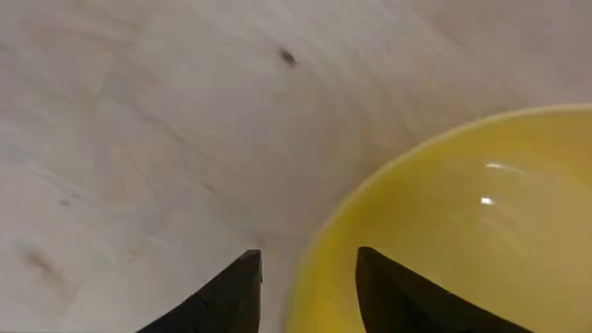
**How far do I need to slide sideways to line up with the plain yellow bowl @ x=458, y=243, in centimetres? Round it.**
6 to the right

